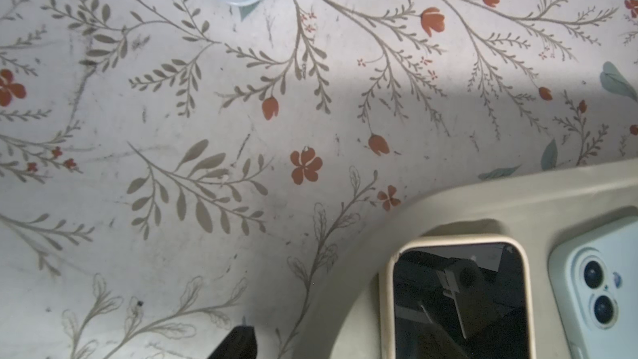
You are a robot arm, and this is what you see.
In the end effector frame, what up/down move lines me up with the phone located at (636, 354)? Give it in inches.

2.4 inches down

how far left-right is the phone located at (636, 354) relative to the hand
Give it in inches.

6.7 inches to the right

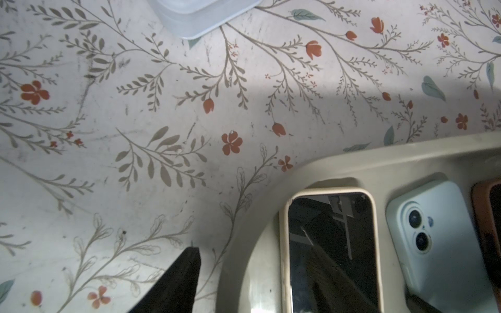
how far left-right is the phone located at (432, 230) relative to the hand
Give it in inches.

5.9 inches to the right

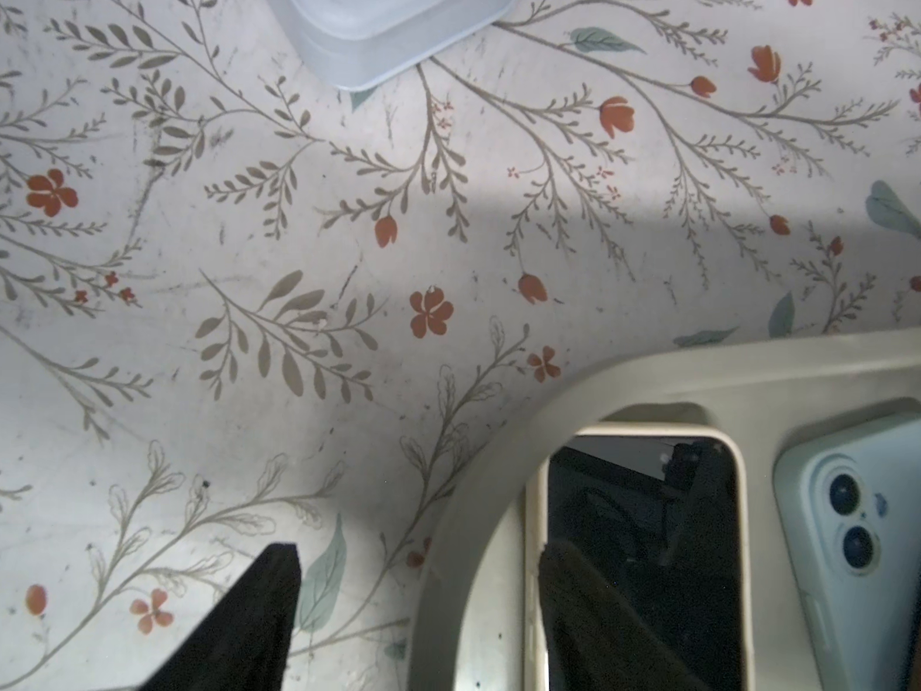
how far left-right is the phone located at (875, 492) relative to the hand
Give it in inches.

6.7 inches to the right

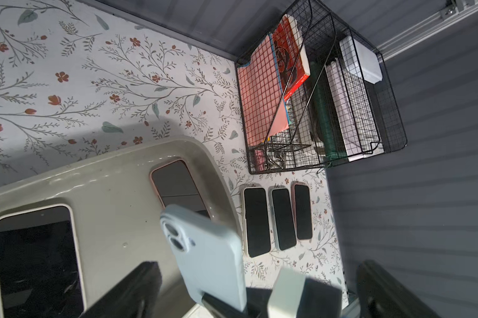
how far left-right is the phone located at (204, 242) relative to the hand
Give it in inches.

1.5 inches to the left

